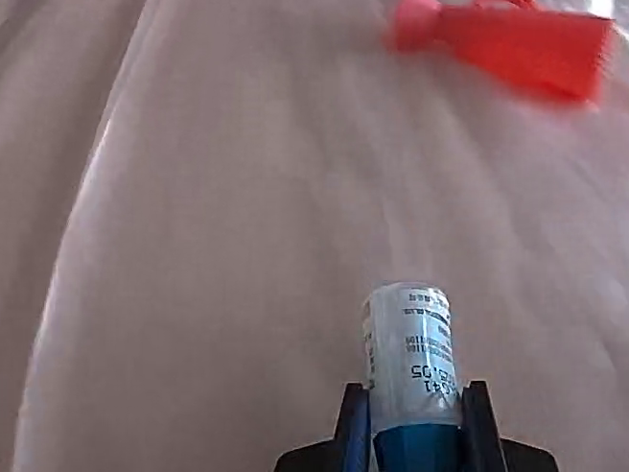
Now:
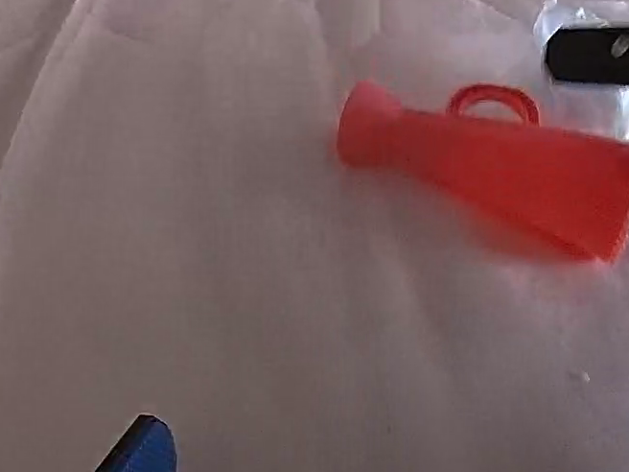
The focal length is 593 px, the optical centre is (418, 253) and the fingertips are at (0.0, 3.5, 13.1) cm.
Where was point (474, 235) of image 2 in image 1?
[497, 92]
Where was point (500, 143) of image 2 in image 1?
[508, 25]
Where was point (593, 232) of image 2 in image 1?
[580, 79]
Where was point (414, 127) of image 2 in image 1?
[446, 17]
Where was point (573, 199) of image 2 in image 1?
[564, 57]
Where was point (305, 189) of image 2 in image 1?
[368, 66]
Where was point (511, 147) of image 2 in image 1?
[516, 26]
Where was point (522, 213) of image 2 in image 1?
[529, 73]
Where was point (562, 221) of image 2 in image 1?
[557, 74]
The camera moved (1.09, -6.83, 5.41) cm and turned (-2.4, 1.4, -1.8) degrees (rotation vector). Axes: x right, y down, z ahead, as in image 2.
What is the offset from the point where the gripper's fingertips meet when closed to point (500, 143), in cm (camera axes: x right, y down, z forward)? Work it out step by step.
Match in image 1: (508, 25)
Lens distortion: too large to triangulate
Depth by eye ≈ 16.0 cm
Right of the camera = (x - centre x) · depth / focal length = (500 - 418) · 16.0 / 593 = 2.2 cm
Down from the camera = (y - centre y) · depth / focal length = (143 - 253) · 16.0 / 593 = -3.0 cm
From the fingertips = (right, down, depth) - fingertips = (2.2, -3.0, 16.0) - (0.0, 3.5, 13.1) = (2.2, -6.5, 2.9) cm
Between the fingers? no
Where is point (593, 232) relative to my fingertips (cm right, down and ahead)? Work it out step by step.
Match in image 1: (580, 79)
Lens distortion: too large to triangulate
Depth by eye ≈ 15.5 cm
Right of the camera = (x - centre x) · depth / focal length = (593 - 418) · 15.5 / 593 = 4.6 cm
Down from the camera = (y - centre y) · depth / focal length = (232 - 253) · 15.5 / 593 = -0.5 cm
From the fingertips = (right, down, depth) - fingertips = (4.6, -0.5, 15.5) - (0.0, 3.5, 13.1) = (4.6, -4.0, 2.4) cm
Between the fingers? no
